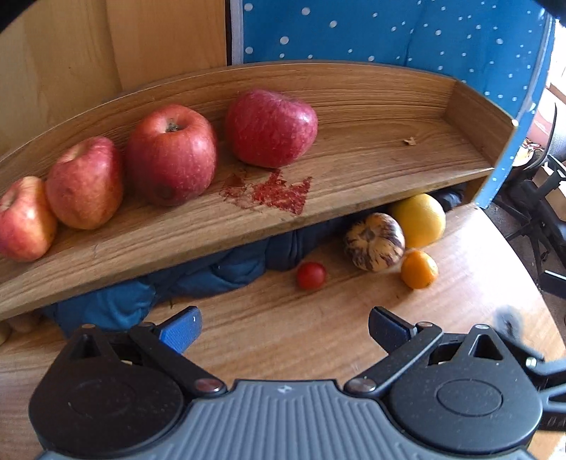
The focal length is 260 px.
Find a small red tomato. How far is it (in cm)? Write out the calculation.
Position in the image: (311, 274)
Opposite edges: (296, 276), (325, 276)
Apparent size = 325 - 296 = 29 px
True size: about 2.3 cm
Depth = focal length * true size / apparent size = 260 * 2.3 / 29 = 20.6 cm
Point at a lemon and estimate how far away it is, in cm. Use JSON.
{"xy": [421, 218], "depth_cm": 21.1}
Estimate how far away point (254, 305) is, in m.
0.20
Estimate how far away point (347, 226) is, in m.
0.22
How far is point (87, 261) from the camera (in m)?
0.14
